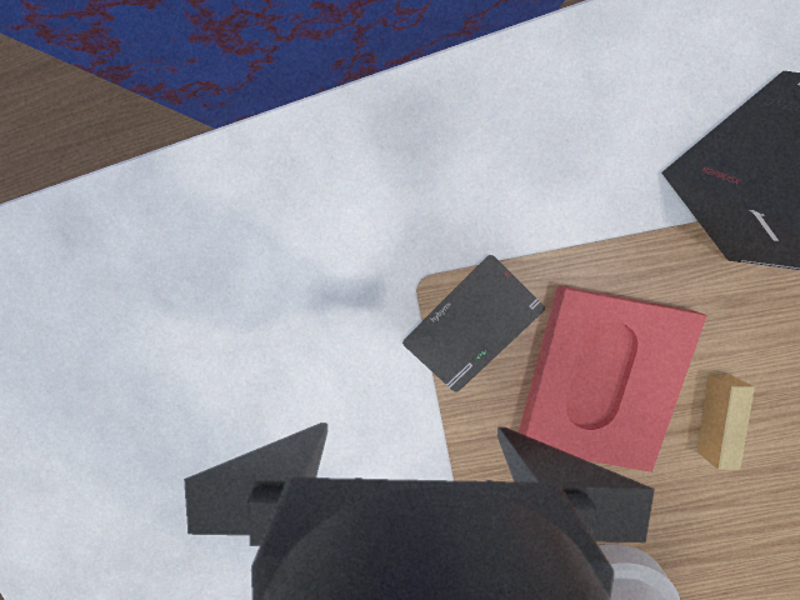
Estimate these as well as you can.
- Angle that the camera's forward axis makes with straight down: 12°
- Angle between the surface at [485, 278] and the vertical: 90°
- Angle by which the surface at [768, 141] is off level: 56°
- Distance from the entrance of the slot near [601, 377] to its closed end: 7 millimeters
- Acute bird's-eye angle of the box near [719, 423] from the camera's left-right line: 89°
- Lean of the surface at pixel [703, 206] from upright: 0°
